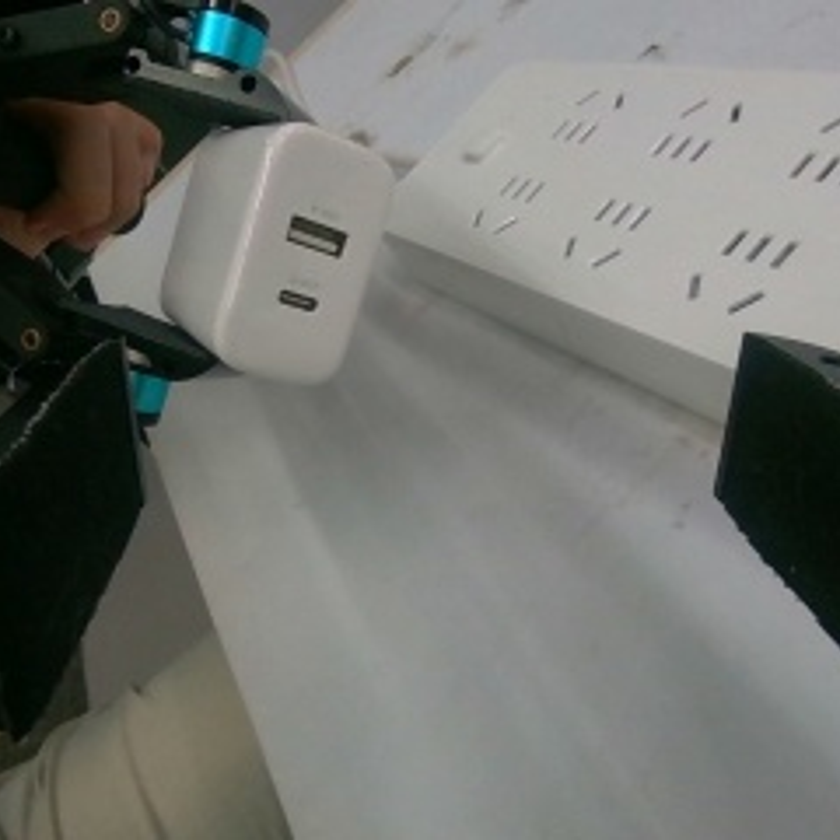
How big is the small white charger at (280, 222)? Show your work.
True span ≈ 4.6 cm
Edge pixels: (241, 368), (307, 125)
Span in the image = sqrt((307 - 241)^2 + (368 - 125)^2) = 252 px
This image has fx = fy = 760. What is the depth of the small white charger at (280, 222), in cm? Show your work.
Depth = focal length * true span / span in the image = 760 * 4.6 / 252 = 13.9 cm
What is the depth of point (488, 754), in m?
0.173
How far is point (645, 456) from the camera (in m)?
0.194
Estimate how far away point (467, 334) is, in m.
0.260
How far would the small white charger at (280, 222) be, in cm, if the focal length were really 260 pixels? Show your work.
Depth = focal length * true span / span in the image = 260 * 4.6 / 252 = 4.7 cm
